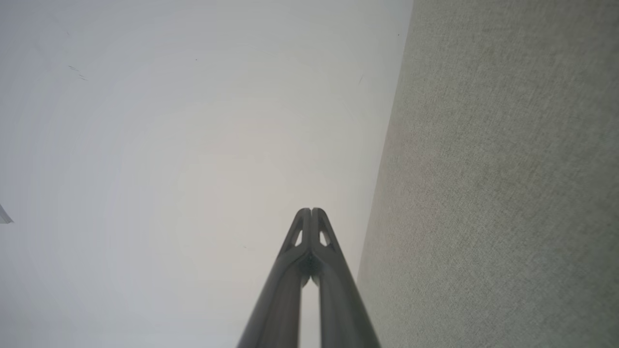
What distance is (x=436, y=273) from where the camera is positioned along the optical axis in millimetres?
221

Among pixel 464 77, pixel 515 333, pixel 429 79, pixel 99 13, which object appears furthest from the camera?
pixel 99 13

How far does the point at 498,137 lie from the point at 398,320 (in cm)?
26.4

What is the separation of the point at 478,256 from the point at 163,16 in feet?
1.90

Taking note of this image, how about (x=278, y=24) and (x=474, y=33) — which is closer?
(x=474, y=33)

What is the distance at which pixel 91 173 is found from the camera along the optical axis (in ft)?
1.70

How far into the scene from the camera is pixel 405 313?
0.29m

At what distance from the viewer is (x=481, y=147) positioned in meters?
0.17

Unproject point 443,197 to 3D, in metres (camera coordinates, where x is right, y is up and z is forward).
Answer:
(0.120, -0.021, 0.211)

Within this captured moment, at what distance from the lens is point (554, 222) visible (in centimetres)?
11.8

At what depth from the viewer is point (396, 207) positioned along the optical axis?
0.32 metres

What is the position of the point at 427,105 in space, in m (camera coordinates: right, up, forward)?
(0.123, 0.071, 0.246)

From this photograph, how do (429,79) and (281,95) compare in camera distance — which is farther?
(281,95)

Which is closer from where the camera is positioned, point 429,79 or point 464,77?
point 464,77

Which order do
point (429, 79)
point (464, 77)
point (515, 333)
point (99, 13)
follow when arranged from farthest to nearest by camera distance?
point (99, 13) → point (429, 79) → point (464, 77) → point (515, 333)

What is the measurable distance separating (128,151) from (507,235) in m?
0.63

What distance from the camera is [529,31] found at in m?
0.13

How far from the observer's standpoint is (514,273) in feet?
0.46

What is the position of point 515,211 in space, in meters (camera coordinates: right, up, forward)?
(0.125, -0.023, 0.141)

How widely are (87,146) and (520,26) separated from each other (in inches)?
27.42

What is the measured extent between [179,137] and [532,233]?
1.844 ft

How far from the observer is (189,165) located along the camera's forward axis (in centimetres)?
53.3

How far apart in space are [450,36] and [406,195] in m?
0.17
